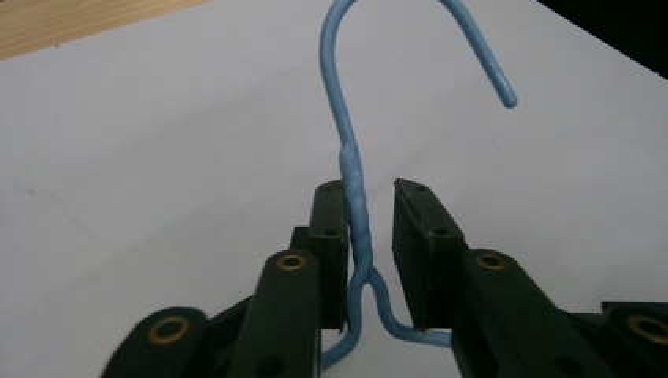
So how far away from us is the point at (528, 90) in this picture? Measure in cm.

Around 26.5 cm.

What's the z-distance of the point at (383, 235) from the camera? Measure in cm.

Around 18.0 cm.

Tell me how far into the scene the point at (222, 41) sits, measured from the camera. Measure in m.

Around 0.239 m.

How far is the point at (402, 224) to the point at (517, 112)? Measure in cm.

Around 20.4 cm.

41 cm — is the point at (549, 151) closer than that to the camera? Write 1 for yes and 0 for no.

1

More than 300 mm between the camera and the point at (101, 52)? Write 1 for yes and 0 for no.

0

